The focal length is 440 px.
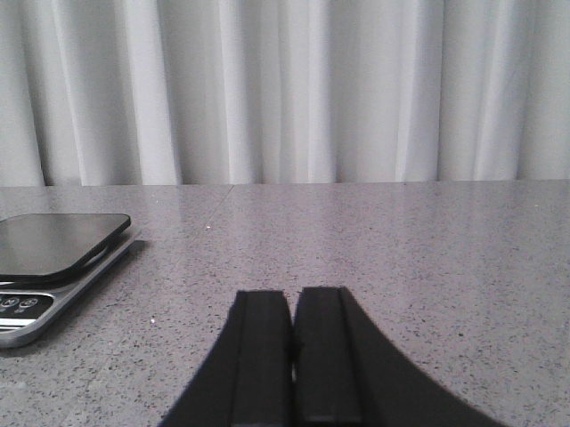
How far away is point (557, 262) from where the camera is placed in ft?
1.353

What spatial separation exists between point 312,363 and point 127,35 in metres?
0.717

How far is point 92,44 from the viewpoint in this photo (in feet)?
2.283

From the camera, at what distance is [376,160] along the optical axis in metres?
0.720

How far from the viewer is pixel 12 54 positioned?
0.702m

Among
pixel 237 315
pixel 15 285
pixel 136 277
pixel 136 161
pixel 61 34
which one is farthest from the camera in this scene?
pixel 136 161

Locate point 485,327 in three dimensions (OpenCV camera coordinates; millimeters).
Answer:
(146, 89, 317)

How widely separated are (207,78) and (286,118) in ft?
0.468

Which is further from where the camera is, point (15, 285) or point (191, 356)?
point (15, 285)

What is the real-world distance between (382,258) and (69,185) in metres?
0.586

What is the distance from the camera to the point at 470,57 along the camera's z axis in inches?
26.06

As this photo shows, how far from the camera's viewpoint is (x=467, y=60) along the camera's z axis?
66.4 cm

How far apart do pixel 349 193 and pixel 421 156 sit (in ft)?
0.473

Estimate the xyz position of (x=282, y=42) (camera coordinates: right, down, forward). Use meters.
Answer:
(0.001, -0.246, 0.673)

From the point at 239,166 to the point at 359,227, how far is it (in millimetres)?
280

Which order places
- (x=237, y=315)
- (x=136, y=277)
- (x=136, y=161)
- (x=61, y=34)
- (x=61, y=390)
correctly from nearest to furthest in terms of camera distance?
1. (x=237, y=315)
2. (x=61, y=390)
3. (x=136, y=277)
4. (x=61, y=34)
5. (x=136, y=161)

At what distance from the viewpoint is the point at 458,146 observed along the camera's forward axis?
70.4 centimetres

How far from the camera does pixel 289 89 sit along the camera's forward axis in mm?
694

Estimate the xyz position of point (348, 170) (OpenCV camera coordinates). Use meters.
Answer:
(0.111, -0.055, 0.729)

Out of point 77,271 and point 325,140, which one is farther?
point 325,140

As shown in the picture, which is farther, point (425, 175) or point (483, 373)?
point (425, 175)

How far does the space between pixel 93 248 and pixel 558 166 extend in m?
0.690

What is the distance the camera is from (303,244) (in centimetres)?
47.3
